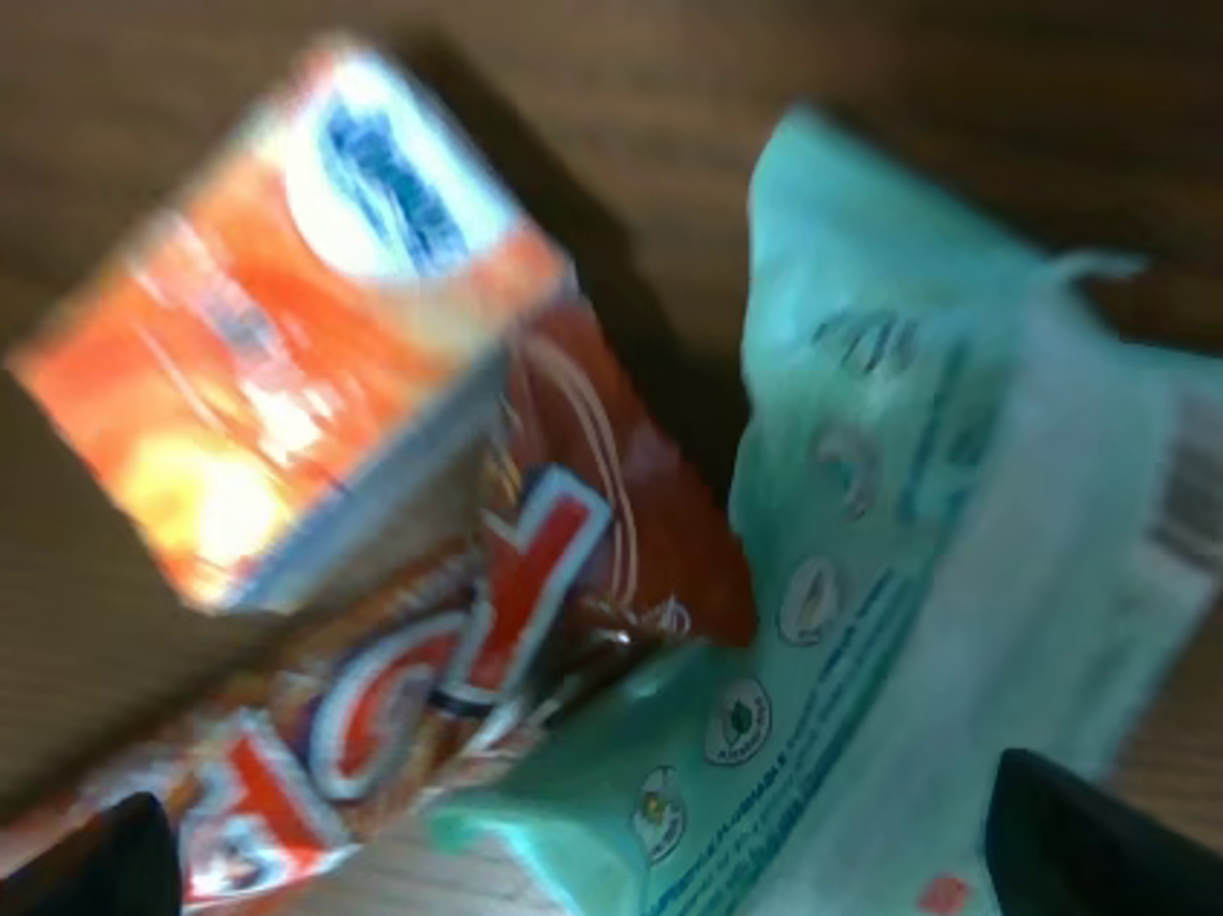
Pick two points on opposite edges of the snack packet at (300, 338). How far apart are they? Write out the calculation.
Physical size ≈ 7.2 cm
Edges: (127, 512), (479, 160)
Apparent size = √((479 - 127)² + (512 - 160)²) = 498 px
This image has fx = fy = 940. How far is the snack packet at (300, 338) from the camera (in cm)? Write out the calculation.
Depth = focal length × physical size / apparent size = 940 × 7.2 / 498 = 13.6 cm
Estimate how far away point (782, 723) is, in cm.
11.2
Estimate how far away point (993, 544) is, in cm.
10.4
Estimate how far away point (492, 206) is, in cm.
13.1
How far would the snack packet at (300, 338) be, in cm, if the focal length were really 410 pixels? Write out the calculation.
Depth = focal length × physical size / apparent size = 410 × 7.2 / 498 = 5.9 cm
